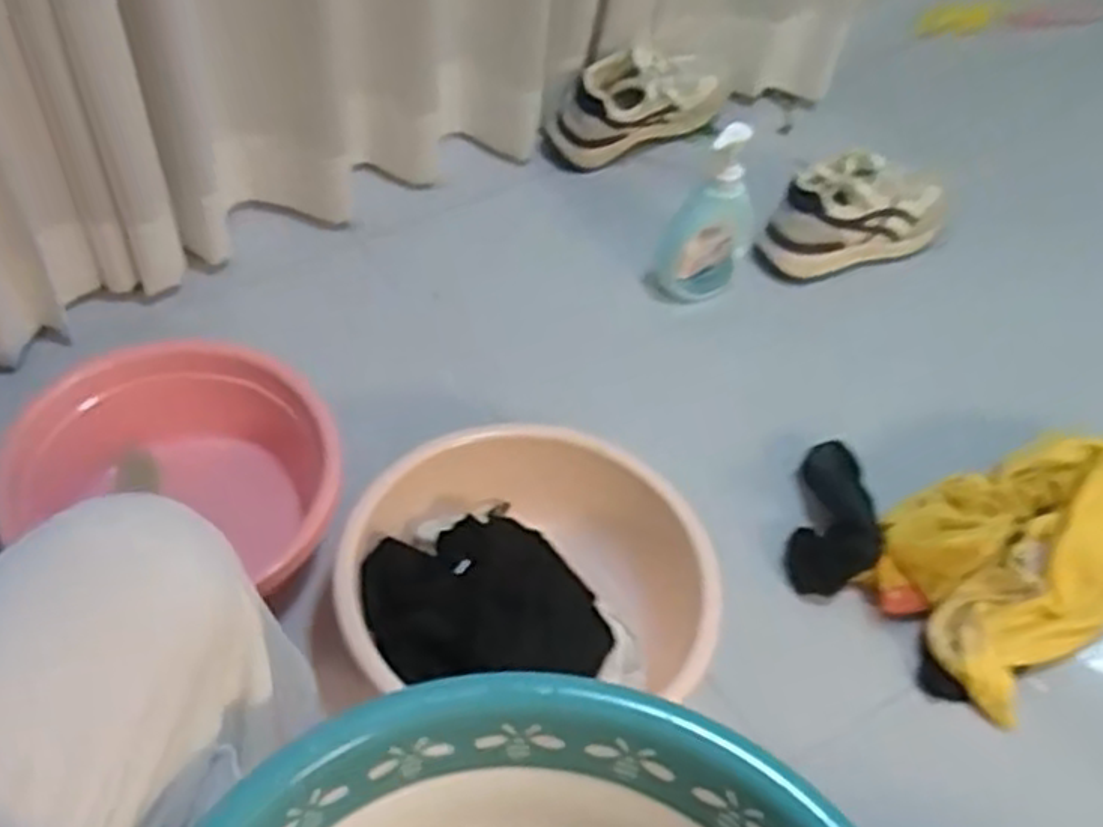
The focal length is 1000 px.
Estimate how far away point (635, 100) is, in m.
1.274
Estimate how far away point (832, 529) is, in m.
0.980
